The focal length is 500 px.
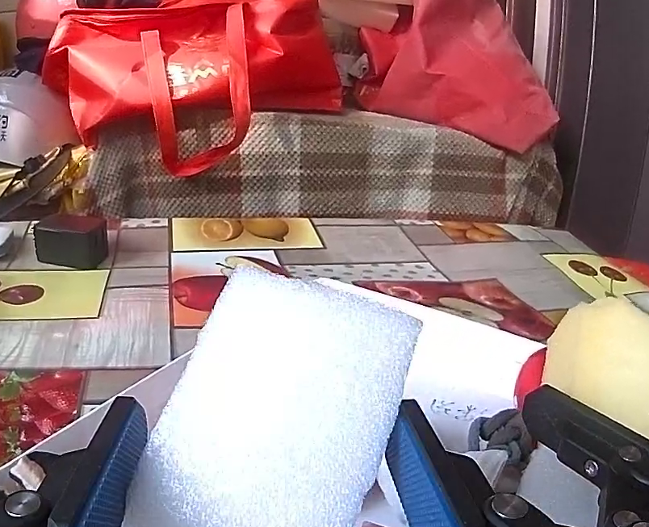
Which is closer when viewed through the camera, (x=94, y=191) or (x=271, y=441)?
(x=271, y=441)

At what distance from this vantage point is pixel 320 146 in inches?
26.58

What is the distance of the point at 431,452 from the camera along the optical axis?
9.2cm

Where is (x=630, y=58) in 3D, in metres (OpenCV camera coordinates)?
(0.555, -0.367, 0.713)

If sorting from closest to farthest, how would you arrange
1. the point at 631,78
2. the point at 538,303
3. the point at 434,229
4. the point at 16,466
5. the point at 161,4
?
1. the point at 16,466
2. the point at 538,303
3. the point at 434,229
4. the point at 161,4
5. the point at 631,78

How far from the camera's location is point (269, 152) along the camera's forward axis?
2.169 ft

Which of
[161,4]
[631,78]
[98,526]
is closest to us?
[98,526]

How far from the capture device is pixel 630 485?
10.1cm

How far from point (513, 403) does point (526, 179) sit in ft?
1.775

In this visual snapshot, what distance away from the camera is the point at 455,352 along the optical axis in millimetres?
279

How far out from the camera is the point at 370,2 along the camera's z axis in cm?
72.6

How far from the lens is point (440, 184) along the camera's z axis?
2.330 feet

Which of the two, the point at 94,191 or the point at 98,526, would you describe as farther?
the point at 94,191

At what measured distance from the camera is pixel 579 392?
5.55 inches

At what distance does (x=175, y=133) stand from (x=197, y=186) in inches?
3.28

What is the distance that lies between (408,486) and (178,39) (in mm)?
642

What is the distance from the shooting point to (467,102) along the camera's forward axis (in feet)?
2.217

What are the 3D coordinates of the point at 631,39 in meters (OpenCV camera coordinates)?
(0.561, -0.401, 0.703)

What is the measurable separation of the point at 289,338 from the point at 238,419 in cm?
2.2

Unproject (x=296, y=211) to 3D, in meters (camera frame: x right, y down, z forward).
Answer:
(-0.039, -0.074, 0.698)

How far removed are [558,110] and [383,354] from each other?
33.43 inches

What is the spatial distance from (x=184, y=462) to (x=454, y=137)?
0.674 meters

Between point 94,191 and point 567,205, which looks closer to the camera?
point 94,191
